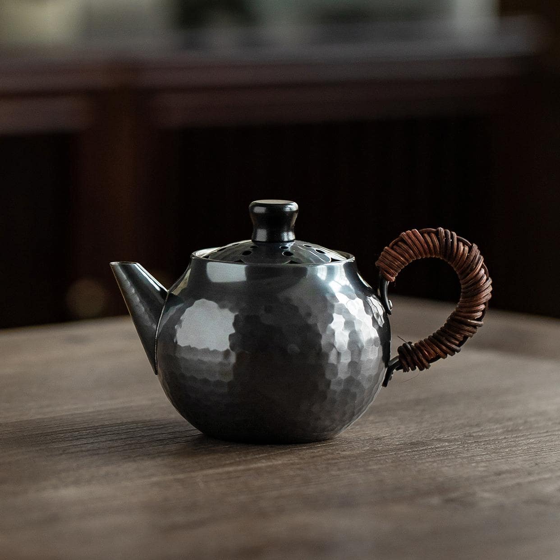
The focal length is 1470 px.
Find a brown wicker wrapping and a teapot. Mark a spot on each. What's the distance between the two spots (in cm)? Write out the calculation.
Brown wicker wrapping: pixel (467, 300), depth ~ 56.3 cm
Teapot: pixel (290, 329), depth ~ 53.7 cm
Difference across the image ~ 6.9 cm
Depth difference = 56.3 - 53.7 = 2.6 cm
Total distance = sqrt(difference across the image**2 + depth difference**2) = sqrt(6.9**2 + 2.6**2) = 7.4 cm
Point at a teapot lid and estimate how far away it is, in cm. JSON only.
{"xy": [273, 239], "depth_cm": 56.1}
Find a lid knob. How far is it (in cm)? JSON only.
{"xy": [273, 220], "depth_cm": 55.8}
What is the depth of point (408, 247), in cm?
56.0
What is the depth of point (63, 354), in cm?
73.7
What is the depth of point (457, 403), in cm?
64.3
